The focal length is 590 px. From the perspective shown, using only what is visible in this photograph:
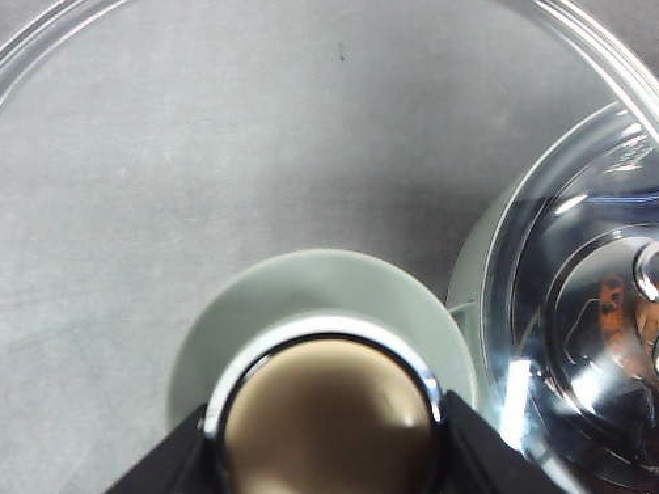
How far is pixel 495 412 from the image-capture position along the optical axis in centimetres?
28.9

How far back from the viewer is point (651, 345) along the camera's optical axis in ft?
1.091

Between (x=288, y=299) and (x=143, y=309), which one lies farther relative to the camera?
(x=143, y=309)

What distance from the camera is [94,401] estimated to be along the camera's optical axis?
0.435m

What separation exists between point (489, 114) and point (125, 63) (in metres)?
0.292

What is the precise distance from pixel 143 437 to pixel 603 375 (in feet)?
1.014

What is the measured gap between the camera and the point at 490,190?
0.436m

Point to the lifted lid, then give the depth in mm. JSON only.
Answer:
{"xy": [296, 153], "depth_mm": 459}

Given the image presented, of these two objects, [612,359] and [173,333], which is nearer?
[612,359]

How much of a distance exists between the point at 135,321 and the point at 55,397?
79mm

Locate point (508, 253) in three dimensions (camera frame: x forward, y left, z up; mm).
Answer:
(297, -90, -3)

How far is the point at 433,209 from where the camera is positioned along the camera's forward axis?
17.22 inches

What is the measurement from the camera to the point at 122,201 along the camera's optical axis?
1.532ft

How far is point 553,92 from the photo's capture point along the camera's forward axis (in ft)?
1.462

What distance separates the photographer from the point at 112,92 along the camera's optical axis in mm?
488

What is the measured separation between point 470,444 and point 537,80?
15.92 inches

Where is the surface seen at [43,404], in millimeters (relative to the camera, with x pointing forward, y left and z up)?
(438, 210, -116)
